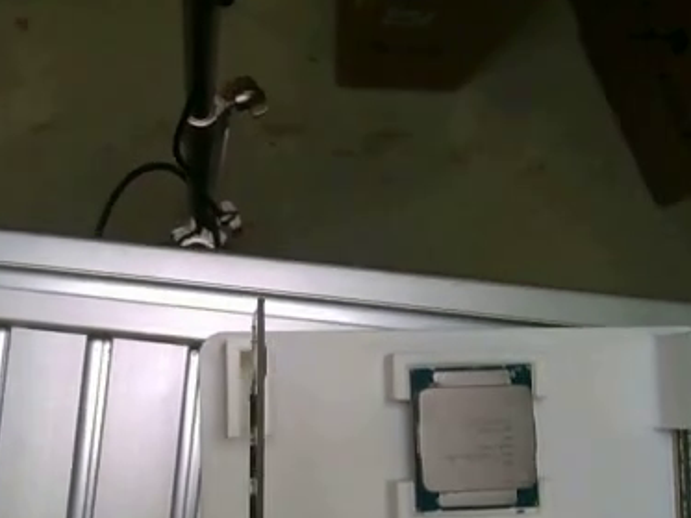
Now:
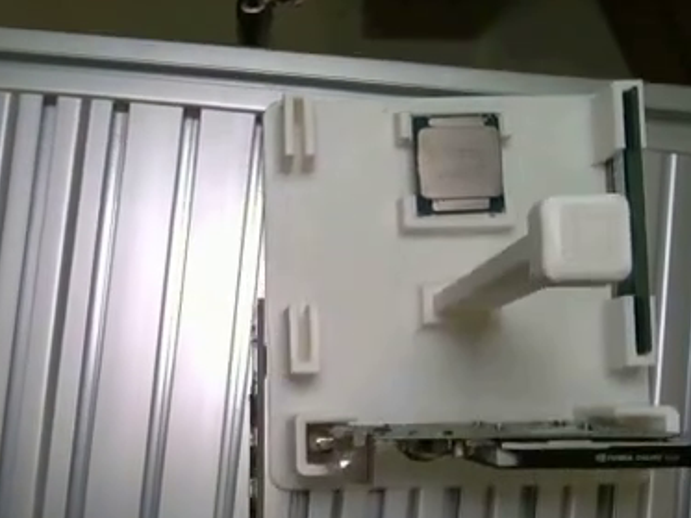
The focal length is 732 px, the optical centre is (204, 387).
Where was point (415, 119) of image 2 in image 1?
[415, 372]
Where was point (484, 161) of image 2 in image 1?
[511, 438]
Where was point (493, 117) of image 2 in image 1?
[524, 370]
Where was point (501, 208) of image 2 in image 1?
[532, 501]
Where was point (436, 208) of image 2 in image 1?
[443, 502]
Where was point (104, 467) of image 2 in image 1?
out of view
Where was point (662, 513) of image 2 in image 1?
out of view
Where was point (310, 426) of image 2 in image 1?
out of view
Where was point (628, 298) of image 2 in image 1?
out of view
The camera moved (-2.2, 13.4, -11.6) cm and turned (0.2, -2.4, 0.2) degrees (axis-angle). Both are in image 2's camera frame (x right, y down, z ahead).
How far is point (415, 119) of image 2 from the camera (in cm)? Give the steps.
Same point in image 1: (415, 372)
Lens distortion: small
With the camera's turn undone = (415, 372) rotated by (-0.2, 2.4, -0.2) degrees = (449, 374)
Disparity in y = 374 - 119 = 255 px
Pixels from centre = 374 - 387 = -13 px
Depth = (focal length · move down - pixels from centre · move ahead) / disparity = (732 · 13.4 - (-13) · (-11.6)) / 255 = (9808.8 - 150.8) / 255 = 9658 / 255 = 37.9 cm
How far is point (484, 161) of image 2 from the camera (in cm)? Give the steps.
Same point in image 1: (511, 438)
Lens distortion: small
With the camera's turn undone = (511, 438) rotated by (-0.2, 2.4, -0.2) degrees = (548, 440)
Disparity in y = 440 - 161 = 279 px
Pixels from centre = 440 - 387 = 53 px
Depth = (focal length · move down - pixels from centre · move ahead) / disparity = (732 · 13.4 - 53 · (-11.6)) / 279 = (9808.8 - (-614.8)) / 279 = 10423.6 / 279 = 37.4 cm
